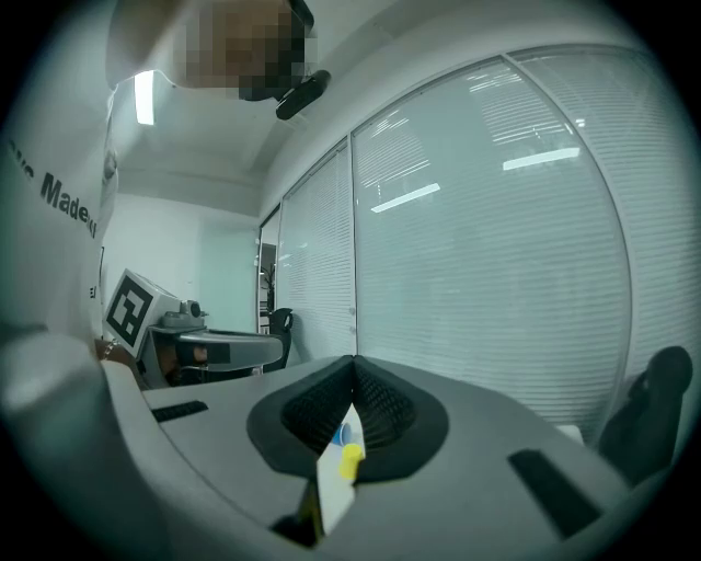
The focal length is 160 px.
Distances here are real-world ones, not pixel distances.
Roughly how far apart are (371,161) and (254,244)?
7.127 feet

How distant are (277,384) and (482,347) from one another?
23.91 inches

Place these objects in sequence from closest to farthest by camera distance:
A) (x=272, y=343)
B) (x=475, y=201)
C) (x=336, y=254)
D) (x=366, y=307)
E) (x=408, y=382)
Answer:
1. (x=408, y=382)
2. (x=272, y=343)
3. (x=475, y=201)
4. (x=366, y=307)
5. (x=336, y=254)

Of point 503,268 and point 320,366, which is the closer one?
point 320,366

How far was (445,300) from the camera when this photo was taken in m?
0.536

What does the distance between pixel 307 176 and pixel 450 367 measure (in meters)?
1.660

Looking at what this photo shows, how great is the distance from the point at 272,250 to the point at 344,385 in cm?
273.7

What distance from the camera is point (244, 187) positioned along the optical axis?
222.3 cm

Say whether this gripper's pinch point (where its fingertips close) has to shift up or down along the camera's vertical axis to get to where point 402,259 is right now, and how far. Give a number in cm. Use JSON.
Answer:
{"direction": "up", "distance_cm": 13.6}

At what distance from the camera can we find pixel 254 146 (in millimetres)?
1801

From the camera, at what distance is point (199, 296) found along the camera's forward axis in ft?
5.642

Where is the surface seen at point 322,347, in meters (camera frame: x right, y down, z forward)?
(-0.188, 0.443, 1.018)

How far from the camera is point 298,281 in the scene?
128.5cm

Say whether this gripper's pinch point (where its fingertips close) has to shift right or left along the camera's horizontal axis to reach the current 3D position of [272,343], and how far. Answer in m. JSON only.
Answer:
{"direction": "left", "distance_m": 0.071}

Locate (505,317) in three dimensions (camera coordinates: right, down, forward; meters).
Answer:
(0.465, 0.115, 0.391)

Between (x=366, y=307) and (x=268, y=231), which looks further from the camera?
(x=268, y=231)

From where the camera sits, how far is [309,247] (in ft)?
3.918

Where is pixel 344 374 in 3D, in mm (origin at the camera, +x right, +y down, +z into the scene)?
(-4, 57, 92)

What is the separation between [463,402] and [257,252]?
273.7 cm

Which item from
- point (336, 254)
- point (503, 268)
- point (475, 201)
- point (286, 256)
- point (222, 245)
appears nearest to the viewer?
point (503, 268)

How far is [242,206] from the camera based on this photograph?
7.196 feet

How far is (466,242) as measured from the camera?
0.491 m

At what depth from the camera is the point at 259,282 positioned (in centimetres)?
228.5

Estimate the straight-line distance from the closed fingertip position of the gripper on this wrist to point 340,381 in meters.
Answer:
0.020

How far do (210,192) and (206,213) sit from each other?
0.355m

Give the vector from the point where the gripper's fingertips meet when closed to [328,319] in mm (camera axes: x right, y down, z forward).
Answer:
(-137, 192, 883)

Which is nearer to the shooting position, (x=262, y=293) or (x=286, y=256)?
(x=286, y=256)
